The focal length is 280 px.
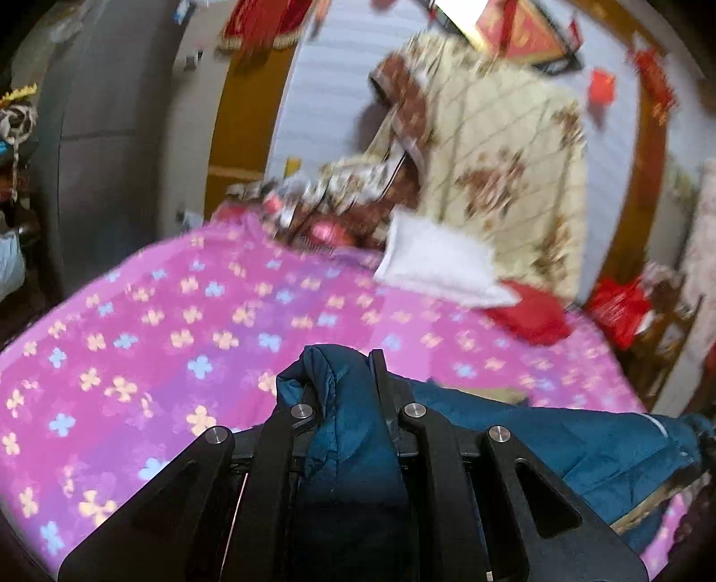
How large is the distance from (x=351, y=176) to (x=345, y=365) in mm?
964

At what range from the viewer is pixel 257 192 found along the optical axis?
3.026 feet

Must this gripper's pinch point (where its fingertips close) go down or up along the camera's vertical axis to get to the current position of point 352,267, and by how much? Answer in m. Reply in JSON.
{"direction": "up", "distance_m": 0.109}

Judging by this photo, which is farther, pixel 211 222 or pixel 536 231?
pixel 536 231

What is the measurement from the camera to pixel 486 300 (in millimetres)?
729

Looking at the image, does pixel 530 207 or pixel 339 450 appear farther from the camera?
pixel 530 207

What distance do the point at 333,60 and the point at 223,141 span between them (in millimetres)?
640

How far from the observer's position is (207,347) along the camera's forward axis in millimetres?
370

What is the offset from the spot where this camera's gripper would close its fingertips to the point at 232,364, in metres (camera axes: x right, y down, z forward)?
(-0.174, 0.066, 0.228)

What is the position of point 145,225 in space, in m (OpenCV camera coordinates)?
(-1.077, -0.350, 1.084)

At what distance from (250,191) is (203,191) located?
517mm

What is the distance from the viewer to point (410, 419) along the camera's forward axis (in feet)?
0.24

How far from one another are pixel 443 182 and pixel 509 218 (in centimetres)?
32.4

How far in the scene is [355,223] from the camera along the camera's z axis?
0.91 m

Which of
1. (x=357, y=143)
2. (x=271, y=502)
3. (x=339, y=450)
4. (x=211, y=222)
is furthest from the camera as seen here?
(x=357, y=143)

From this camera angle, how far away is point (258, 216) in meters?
0.89

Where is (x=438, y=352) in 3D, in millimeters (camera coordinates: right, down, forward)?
(164, 114, 512)

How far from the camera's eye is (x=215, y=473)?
5.1 centimetres

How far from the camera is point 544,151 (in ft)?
2.63

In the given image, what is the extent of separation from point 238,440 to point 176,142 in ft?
5.41

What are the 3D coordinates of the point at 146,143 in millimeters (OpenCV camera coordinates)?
(-922, -663, 821)

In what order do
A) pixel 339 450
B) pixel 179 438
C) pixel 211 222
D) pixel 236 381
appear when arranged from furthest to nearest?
pixel 211 222, pixel 236 381, pixel 179 438, pixel 339 450

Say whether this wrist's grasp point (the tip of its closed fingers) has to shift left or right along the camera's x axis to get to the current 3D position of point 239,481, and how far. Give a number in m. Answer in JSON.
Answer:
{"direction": "left", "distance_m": 0.033}

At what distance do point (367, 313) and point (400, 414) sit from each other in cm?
49.9

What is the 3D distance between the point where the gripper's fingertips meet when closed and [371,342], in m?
0.37

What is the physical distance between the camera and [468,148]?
2.815 feet

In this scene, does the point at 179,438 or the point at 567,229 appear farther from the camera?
the point at 567,229
